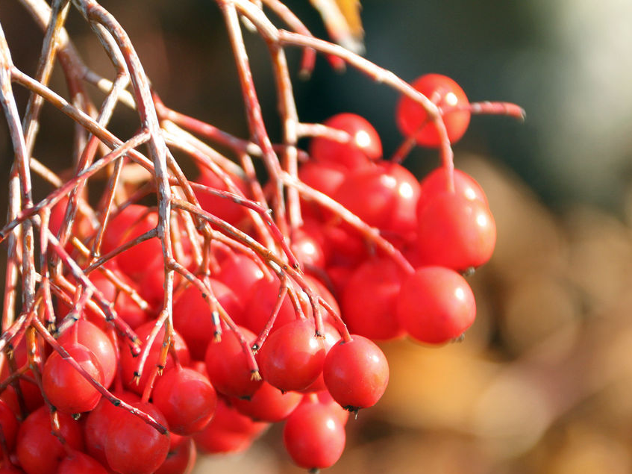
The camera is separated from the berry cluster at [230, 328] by 10 cm.
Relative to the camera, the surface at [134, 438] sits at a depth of 10 cm.
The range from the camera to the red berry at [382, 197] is 13 cm.
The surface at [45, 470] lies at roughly 11 cm from the camera.
